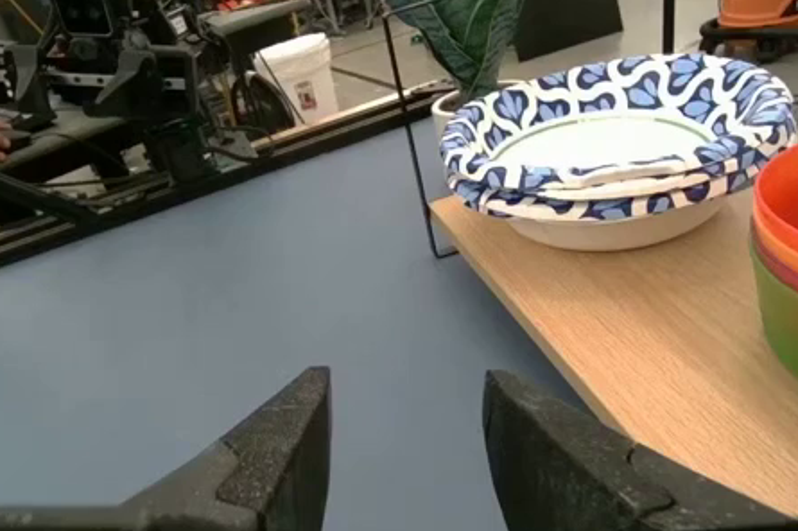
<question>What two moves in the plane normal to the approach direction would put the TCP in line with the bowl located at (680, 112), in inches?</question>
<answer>right: 7.2 in, then up: 1.4 in</answer>
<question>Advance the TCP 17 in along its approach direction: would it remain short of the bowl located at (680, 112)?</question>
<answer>no</answer>
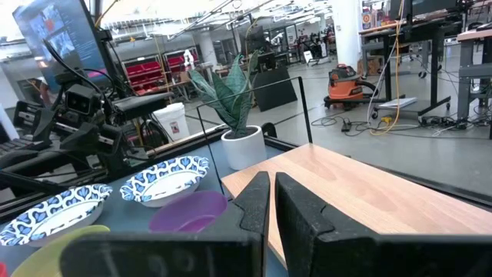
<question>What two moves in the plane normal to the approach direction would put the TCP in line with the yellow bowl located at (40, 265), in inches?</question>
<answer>left: 12.5 in, then down: 9.7 in</answer>
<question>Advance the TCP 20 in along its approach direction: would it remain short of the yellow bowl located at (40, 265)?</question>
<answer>no</answer>
